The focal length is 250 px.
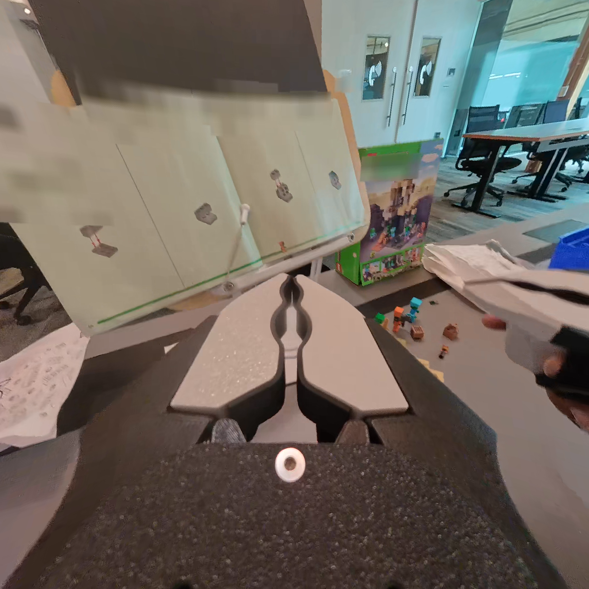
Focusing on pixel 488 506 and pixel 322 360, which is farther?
pixel 322 360

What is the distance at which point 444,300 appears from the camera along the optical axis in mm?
498

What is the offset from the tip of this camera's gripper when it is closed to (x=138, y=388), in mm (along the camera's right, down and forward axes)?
(-41, 35, -77)

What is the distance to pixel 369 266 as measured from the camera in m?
0.533

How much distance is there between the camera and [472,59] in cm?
455.8

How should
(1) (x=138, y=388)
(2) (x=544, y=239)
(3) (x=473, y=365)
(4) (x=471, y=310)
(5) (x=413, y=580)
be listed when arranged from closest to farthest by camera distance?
(5) (x=413, y=580) < (1) (x=138, y=388) < (3) (x=473, y=365) < (4) (x=471, y=310) < (2) (x=544, y=239)

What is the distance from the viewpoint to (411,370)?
0.074 meters

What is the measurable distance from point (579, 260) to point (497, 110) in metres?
3.815

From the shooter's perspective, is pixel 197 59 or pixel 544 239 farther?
pixel 544 239

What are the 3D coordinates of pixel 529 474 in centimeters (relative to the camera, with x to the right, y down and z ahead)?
(24.5, 18.7, 25.7)

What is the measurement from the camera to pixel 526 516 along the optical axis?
0.231 m

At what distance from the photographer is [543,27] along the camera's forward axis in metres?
4.003

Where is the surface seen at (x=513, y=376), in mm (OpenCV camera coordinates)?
(311, 116, 350)

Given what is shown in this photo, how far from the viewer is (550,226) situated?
0.791 meters

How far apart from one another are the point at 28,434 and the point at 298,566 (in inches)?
14.34

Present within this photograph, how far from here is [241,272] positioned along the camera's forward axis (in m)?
0.271

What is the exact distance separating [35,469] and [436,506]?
1.438 feet

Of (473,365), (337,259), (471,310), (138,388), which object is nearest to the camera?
(138,388)

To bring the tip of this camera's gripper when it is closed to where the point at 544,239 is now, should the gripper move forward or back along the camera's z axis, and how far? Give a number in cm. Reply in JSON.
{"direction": "forward", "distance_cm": 57.7}

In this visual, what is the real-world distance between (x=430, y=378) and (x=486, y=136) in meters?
3.475

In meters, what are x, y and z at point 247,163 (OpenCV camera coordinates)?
(-0.052, -0.144, 0.273)

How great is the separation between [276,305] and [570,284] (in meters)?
0.195

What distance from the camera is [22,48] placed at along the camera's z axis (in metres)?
2.733

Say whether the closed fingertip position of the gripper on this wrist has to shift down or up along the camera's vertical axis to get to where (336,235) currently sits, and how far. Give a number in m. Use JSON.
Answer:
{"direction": "up", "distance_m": 0.071}

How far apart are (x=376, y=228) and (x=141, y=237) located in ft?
1.356

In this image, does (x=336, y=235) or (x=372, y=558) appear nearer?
(x=372, y=558)

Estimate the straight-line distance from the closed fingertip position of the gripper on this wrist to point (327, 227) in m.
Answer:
0.204
